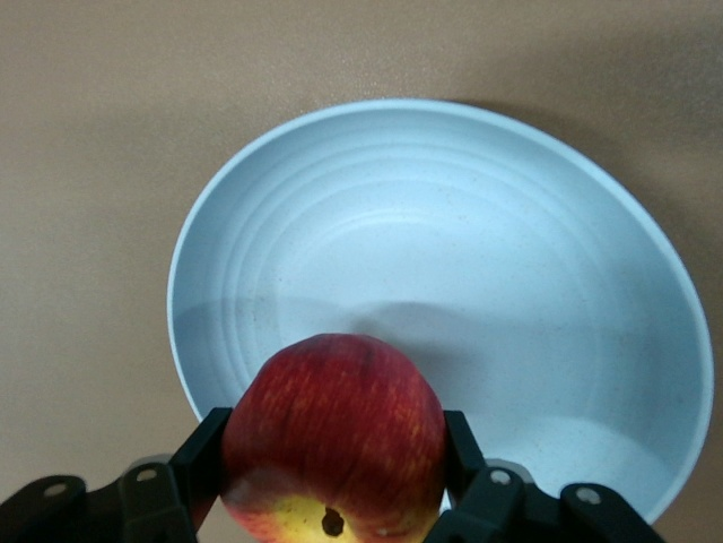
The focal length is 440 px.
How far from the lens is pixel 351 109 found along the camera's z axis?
5.21 inches

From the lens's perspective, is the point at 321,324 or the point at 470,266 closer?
the point at 470,266

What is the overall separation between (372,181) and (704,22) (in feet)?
0.344

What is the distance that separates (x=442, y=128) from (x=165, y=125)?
122mm

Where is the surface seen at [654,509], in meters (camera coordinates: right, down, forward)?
(0.097, 0.078, 0.145)

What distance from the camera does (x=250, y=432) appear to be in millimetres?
118

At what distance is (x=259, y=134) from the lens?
0.174 m

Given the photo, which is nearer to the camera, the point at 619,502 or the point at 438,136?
the point at 619,502

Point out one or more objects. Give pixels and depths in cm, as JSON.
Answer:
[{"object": "apple", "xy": [332, 436], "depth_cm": 11.3}]

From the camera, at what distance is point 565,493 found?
0.104 metres

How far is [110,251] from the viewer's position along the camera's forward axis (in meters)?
0.222

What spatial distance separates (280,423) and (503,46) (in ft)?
0.429

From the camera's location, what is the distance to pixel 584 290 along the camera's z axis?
0.146m

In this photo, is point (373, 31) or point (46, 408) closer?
point (373, 31)

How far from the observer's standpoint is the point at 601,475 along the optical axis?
162 mm

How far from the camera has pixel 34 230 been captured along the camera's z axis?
234mm

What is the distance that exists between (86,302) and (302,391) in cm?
18.3

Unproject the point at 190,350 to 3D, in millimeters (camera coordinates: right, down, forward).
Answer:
(-78, 33, 195)
